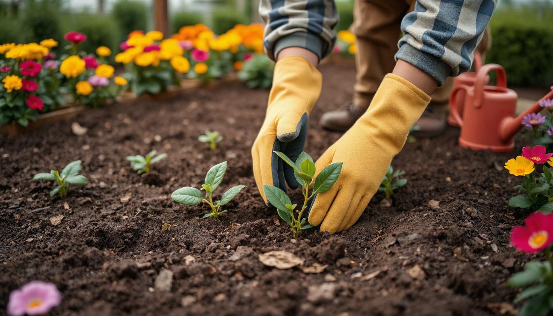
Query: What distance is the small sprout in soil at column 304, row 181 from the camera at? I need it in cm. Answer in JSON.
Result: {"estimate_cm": 87.8}
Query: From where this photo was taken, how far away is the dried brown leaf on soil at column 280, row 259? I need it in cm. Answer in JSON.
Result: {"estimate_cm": 81.8}
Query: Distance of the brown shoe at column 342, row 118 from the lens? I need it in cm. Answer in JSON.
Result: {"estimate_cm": 137.0}
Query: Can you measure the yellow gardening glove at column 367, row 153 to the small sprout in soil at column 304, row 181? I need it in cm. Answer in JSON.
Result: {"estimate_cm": 11.1}
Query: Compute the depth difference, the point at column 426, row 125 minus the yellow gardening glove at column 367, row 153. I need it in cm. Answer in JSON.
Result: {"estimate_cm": 40.6}
